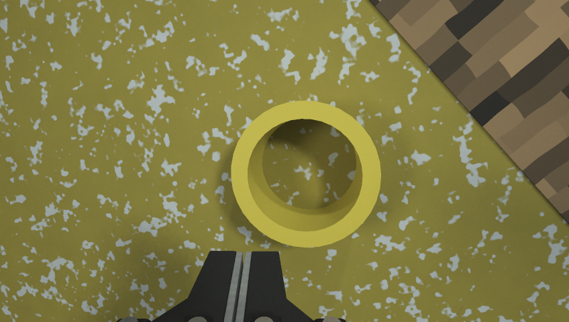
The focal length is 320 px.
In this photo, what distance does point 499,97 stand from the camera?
0.749ft

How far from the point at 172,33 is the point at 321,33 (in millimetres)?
118

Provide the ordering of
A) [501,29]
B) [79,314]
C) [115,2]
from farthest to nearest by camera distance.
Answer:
[79,314], [115,2], [501,29]

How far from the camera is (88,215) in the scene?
0.963 feet

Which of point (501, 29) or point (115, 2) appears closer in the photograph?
point (501, 29)

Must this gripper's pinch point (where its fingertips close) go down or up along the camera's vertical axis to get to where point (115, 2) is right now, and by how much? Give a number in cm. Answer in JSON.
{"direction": "up", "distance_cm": 16.3}

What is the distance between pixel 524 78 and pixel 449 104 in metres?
0.051

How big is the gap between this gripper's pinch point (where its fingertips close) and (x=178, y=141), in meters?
0.192

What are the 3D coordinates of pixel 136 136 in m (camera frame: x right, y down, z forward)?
(-0.127, -0.021, 0.274)

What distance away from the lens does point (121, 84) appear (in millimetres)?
268

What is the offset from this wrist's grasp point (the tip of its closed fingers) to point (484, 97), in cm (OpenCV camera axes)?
(15.6, -8.1, 12.9)

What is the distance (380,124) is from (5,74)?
0.326m

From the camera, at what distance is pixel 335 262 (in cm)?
26.8

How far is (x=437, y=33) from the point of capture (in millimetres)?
227

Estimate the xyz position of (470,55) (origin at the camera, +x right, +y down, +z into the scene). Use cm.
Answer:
(13.2, -7.5, 22.6)

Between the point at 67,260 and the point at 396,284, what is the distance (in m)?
0.303

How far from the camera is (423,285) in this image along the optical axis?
0.855 ft

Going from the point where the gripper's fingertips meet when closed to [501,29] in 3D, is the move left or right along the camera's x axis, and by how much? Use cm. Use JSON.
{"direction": "right", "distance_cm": 16.3}

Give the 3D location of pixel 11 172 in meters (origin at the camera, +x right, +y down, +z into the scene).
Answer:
(-0.254, 0.011, 0.297)

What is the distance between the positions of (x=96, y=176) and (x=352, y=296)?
0.813ft

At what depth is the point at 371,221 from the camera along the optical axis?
0.846 ft

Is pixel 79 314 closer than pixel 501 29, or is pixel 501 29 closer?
pixel 501 29

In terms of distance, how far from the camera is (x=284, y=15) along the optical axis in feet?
0.789

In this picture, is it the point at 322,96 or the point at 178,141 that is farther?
the point at 178,141

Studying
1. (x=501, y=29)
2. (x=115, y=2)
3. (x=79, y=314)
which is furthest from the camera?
(x=79, y=314)

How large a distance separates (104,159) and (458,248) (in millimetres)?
306

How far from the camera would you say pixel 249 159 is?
21.5 cm
